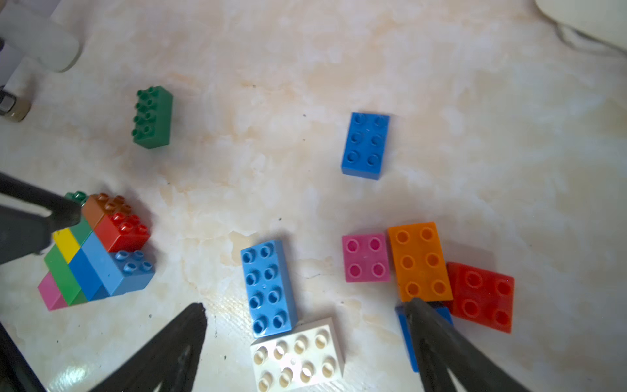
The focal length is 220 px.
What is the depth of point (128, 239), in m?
0.22
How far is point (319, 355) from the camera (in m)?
0.16
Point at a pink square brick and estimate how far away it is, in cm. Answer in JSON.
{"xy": [364, 249], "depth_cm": 16.9}
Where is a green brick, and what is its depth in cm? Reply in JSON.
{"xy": [151, 132], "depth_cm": 25.0}
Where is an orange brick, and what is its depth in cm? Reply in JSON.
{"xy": [414, 240], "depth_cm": 16.4}
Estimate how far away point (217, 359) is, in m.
0.19
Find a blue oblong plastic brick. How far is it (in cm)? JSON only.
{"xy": [266, 278], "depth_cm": 17.7}
